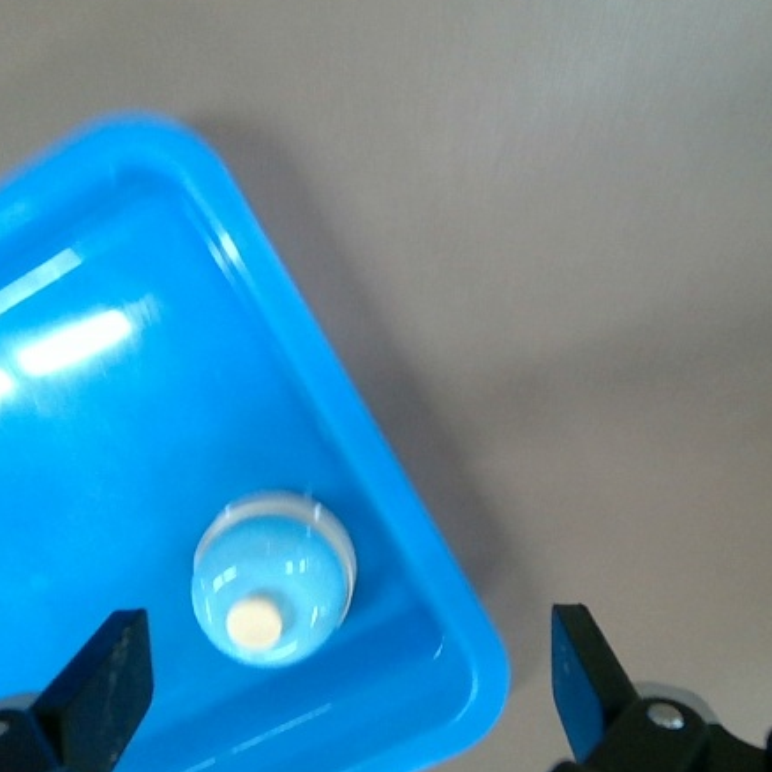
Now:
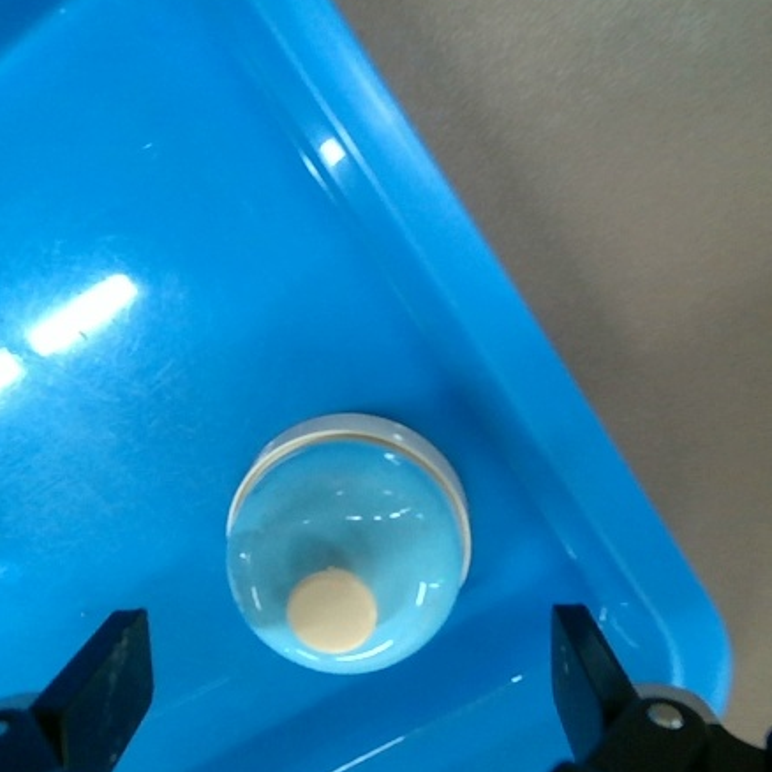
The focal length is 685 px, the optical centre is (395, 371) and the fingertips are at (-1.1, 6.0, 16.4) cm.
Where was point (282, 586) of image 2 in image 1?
[226, 607]
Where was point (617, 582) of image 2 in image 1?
[446, 628]
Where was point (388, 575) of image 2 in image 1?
[293, 602]
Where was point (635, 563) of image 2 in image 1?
[449, 616]
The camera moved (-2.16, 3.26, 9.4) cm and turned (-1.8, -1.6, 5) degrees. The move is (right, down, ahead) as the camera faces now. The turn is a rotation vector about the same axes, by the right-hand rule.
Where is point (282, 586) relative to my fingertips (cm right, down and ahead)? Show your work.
Same point in image 1: (226, 607)
Lens distortion: small, but there's too little parallax to triangulate reliably
Estimated depth: about 15.7 cm
Right of the camera = (x - centre x) * depth / focal length = (282 - 395) * 15.7 / 685 = -2.6 cm
Down from the camera = (y - centre y) * depth / focal length = (586 - 371) * 15.7 / 685 = 4.9 cm
Offset = (right, down, depth) - fingertips = (-2.6, 4.9, 15.7) - (-1.1, 6.0, 16.4) = (-1.5, -1.1, -0.7) cm
Between the fingers? maybe
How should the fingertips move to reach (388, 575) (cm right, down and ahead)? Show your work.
Same point in image 1: (293, 602)
Lens distortion: small
Without the rotation = (293, 602) rotated by (1.8, 1.6, -5) degrees = (333, 585)
Parallax in x = 333 - 388 = -55 px
Pixels from centre = 333 - 395 = -62 px
Depth = (focal length * move right - pixels from centre * move ahead) / parallax = (685 * (-2.16) - (-62) * 9.4) / (-55) = (-1479.6 - (-582.8)) / (-55) = -896.8 / (-55) = 16.3 cm
Right of the camera = (x - centre x) * depth / focal length = (388 - 395) * 16.3 / 685 = -0.2 cm
Down from the camera = (y - centre y) * depth / focal length = (575 - 371) * 16.3 / 685 = 4.9 cm
Offset = (right, down, depth) - fingertips = (-0.2, 4.9, 16.3) - (-1.1, 6.0, 16.4) = (0.9, -1.1, -0.1) cm
Between the fingers? maybe
